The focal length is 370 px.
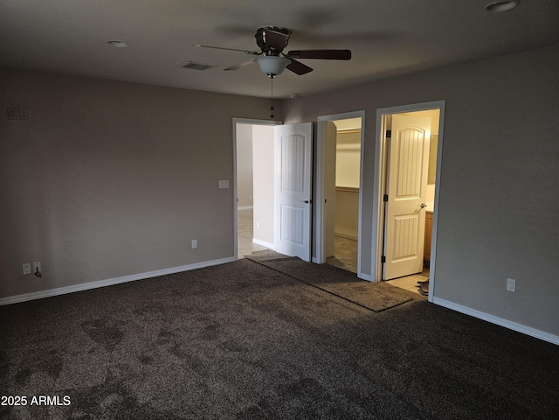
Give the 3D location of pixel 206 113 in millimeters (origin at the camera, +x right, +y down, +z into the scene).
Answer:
(-1013, -1340, 5086)

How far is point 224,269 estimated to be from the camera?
5.18m

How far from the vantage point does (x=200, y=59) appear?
3395 millimetres

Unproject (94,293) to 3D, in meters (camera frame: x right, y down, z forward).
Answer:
(-2.14, 0.97, 4.25)

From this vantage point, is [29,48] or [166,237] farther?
[166,237]

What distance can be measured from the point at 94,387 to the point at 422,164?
4.26 meters

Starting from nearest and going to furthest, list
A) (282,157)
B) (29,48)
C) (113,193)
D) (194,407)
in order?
(194,407)
(29,48)
(113,193)
(282,157)

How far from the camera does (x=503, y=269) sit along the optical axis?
3.40 m

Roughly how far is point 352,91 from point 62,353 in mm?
4158

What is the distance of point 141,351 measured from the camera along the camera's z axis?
2.97m

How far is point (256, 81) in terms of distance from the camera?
4.37 m

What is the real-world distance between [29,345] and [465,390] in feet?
11.1

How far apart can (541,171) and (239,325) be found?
296cm

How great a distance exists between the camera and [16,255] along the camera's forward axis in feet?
13.0

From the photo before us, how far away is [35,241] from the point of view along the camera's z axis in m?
4.03

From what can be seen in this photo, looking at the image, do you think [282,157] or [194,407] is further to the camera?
[282,157]

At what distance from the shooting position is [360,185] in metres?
4.73

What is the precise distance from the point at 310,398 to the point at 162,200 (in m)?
3.29

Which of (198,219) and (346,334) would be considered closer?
(346,334)

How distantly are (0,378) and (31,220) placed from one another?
6.25 ft

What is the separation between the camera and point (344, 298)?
4090mm

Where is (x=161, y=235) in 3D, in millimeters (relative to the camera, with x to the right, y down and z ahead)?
(-1578, 344, 4883)

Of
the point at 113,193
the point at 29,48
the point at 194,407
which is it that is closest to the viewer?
the point at 194,407
